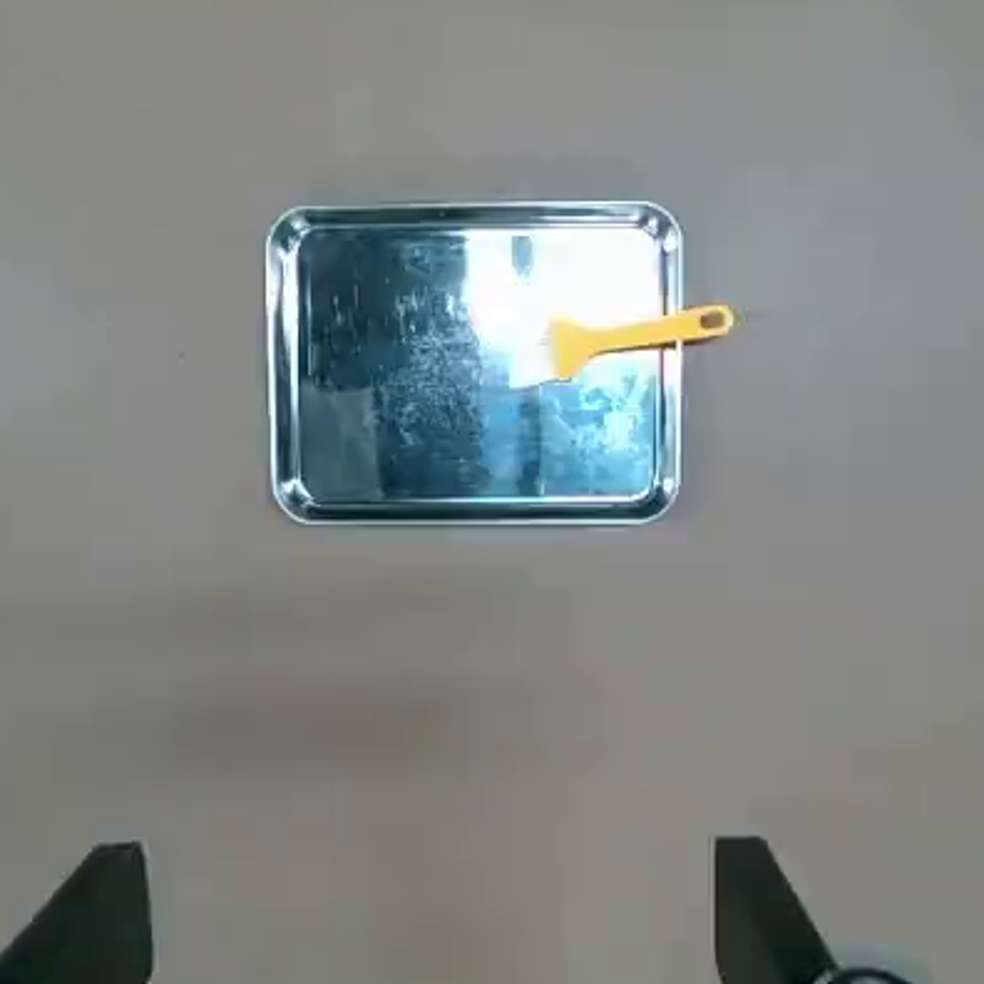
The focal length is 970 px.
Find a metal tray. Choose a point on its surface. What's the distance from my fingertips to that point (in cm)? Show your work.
Where the fingertips would meet: at (440, 845), depth ≈ 15.6 cm
Metal tray: at (306, 488), depth ≈ 64.8 cm
Ahead = object depth - fingertip depth = 64.8 - 15.6 = 49.2 cm
Right of the fingertips ≈ -11.6 cm
Down from the fingertips ≈ -6.8 cm
Total distance = sqrt(ahead^2 + right^2 + down^2) = sqrt(49.2^2 + (-11.6)^2 + (-6.8)^2) = 51.0 cm
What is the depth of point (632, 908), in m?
0.671
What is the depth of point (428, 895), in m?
0.676
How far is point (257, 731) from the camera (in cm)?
66.8
